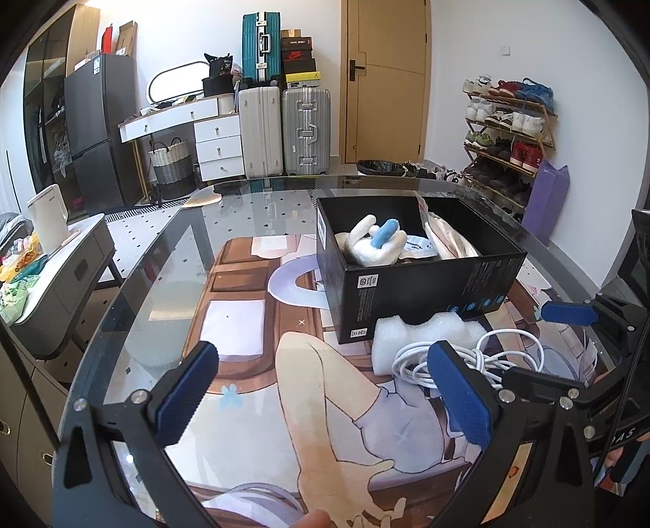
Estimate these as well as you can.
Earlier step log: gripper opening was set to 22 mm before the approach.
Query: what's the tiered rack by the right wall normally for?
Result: It's used to store shoes off the floor.
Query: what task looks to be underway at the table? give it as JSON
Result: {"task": "packing or unpacking items in a black box"}
Query: I'm trying to figure out if the spot located at x=422, y=337 or pixel x=278, y=283 is closer to the camera. Which?
Result: the spot located at x=422, y=337
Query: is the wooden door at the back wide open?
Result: No, it's shut.
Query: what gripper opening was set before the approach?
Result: 22 mm
